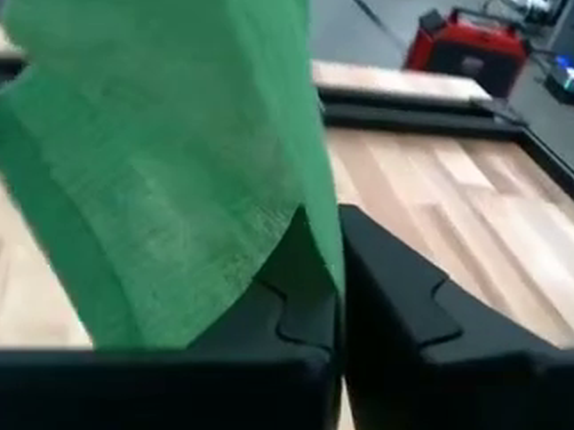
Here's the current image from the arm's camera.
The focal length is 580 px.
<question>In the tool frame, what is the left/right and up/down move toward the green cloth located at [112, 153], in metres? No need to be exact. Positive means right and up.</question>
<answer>[-0.04, +0.01]</answer>
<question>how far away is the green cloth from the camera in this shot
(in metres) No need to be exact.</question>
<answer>0.12</answer>
